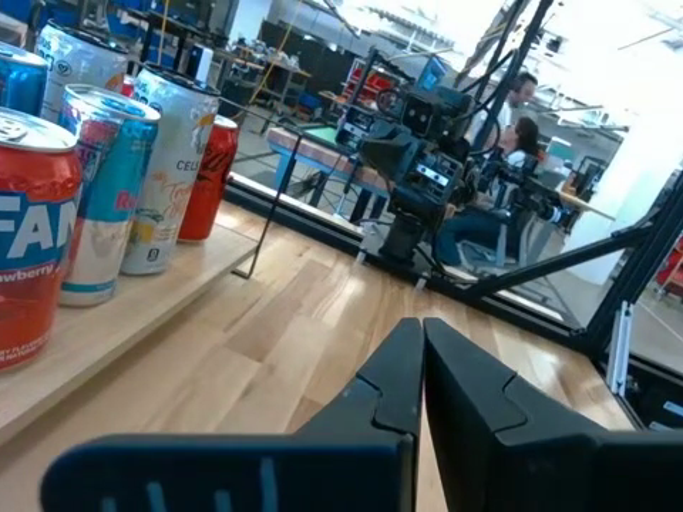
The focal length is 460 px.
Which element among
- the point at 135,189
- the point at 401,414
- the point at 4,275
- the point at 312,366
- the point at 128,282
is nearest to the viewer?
the point at 401,414

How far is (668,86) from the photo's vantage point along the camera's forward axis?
3975 mm

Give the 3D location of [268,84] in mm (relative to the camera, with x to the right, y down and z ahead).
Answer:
(-711, -1688, 4621)

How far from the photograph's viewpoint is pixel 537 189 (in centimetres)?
179.8

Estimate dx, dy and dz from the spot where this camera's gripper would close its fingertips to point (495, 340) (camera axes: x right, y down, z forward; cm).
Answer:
(20.7, 10.4, 55.0)

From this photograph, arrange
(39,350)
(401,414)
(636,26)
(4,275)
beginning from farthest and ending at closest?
1. (636,26)
2. (39,350)
3. (4,275)
4. (401,414)

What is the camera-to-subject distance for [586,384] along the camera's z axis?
629 millimetres

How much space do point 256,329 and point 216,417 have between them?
133 mm

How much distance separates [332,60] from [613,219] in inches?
116.48

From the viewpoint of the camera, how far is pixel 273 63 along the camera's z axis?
4.469 metres

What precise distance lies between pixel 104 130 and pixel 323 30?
4701 millimetres

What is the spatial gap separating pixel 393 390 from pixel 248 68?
4.933 m

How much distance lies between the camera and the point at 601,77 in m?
4.220

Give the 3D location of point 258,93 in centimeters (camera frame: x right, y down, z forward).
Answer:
(-80.8, -160.3, 462.7)

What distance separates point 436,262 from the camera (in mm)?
787

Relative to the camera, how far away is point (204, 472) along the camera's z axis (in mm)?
36

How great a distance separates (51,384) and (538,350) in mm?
633

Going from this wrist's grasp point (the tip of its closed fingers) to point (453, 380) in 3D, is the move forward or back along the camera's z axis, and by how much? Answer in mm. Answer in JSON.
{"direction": "back", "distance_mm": 34}

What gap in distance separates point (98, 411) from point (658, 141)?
16.061 ft

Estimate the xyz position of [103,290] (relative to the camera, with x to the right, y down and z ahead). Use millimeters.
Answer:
(-159, 23, 323)

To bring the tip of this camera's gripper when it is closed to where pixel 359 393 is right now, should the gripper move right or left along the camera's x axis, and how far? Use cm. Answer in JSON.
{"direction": "left", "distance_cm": 1.7}

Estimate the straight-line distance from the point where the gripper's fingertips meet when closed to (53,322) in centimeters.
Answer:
24.3

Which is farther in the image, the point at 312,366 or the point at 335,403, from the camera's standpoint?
the point at 312,366

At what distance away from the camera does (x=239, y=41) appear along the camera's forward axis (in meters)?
4.538

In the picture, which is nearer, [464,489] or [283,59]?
[464,489]

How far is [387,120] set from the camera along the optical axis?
23.62 inches

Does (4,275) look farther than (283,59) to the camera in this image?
No
